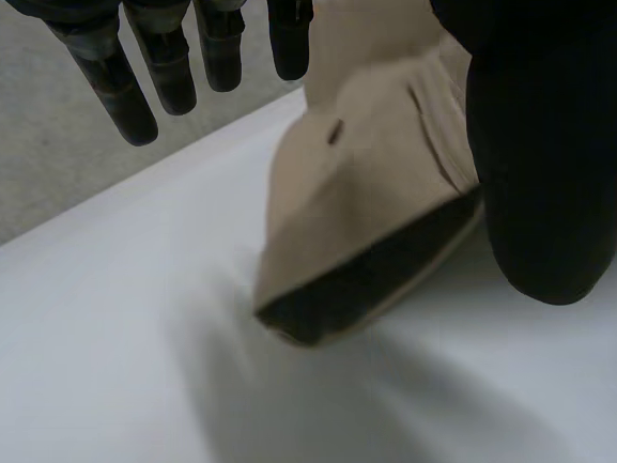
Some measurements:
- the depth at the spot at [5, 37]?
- About 545 mm.
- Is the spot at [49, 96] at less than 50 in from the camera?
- yes
